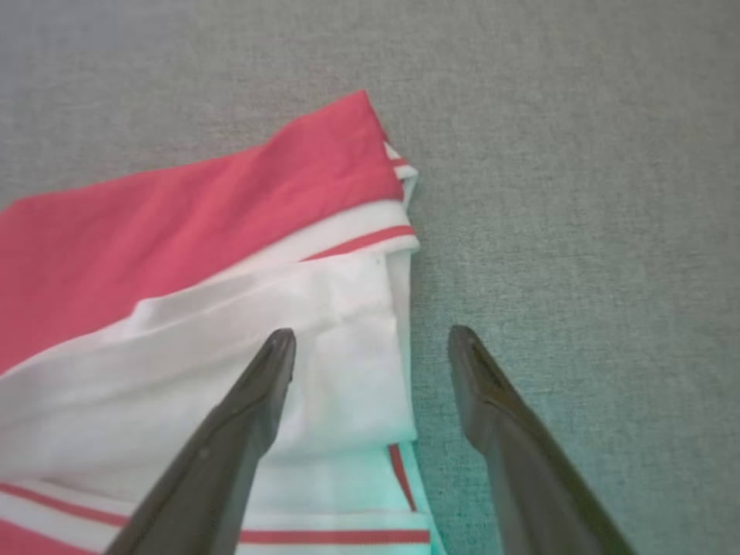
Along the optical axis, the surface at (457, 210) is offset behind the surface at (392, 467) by 3 cm.
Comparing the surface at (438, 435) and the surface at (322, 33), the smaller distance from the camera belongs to the surface at (438, 435).
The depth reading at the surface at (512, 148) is 14 cm.
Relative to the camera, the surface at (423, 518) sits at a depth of 11 cm.
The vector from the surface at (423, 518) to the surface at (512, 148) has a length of 13 cm.
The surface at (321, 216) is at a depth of 12 cm.
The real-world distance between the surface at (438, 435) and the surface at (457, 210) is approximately 8 cm.
